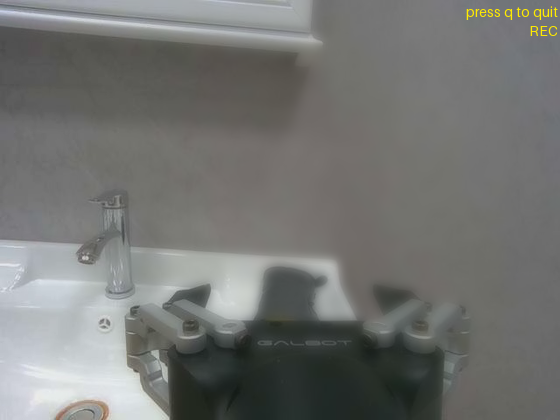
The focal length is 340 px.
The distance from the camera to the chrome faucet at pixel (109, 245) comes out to 58.2 cm.
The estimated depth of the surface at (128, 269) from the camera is 61.0 cm.
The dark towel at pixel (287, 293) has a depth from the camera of 56.4 cm.
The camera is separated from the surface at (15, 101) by 61.5 cm.
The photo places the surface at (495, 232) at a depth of 70.2 cm.
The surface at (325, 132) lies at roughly 65.0 cm from the camera.
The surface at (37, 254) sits 64.3 cm from the camera.
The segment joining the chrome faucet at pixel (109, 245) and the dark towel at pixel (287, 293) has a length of 31.3 cm.
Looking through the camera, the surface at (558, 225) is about 70.2 cm away.
